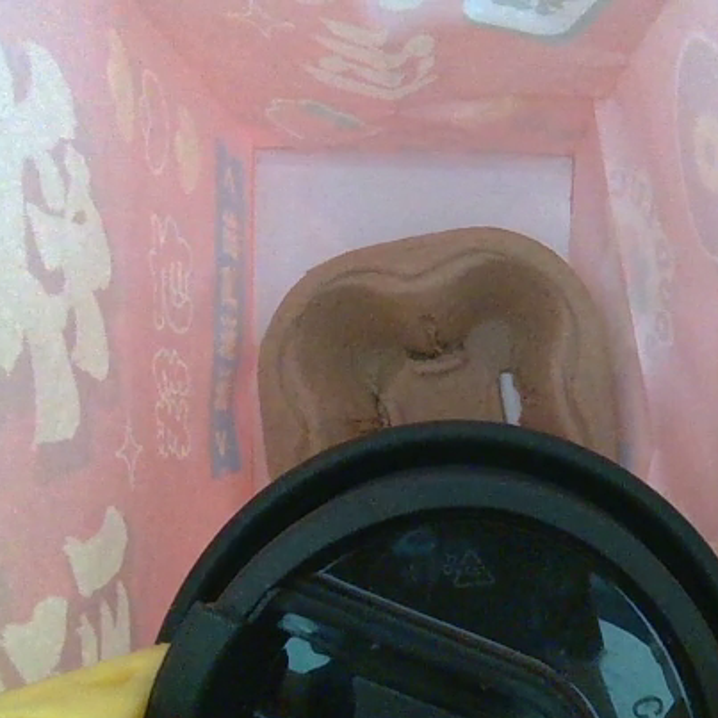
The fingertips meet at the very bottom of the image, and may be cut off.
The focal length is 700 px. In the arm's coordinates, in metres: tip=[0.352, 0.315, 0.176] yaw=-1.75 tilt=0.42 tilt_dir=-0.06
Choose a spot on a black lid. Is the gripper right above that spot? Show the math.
Black lid: at (446, 642)
Spot straight below the gripper: (466, 683)
Gap right in the image ≈ -0.001 m
Gap up in the image ≈ 0.011 m
Image right, in the arm's axes = (cos(yaw), sin(yaw)) = (cos(-1.75), sin(-1.75)) = (-0.178, -0.984)
Image up, in the arm's axes = (-sin(yaw), cos(yaw)) = (0.984, -0.178)
Move = gap right × image right + gap up × image up = -0.001 × (-0.178, -0.984) + 0.011 × (0.984, -0.178) = (0.011, -0.001) m
Goal = tip + move = (0.352, 0.315) + (0.011, -0.001) = (0.363, 0.314) m
Length of the move = √(0.011² + (-0.001)²) = 0.011 m
Lined up (within 0.02 m)? 0.011 < 0.02, so yes
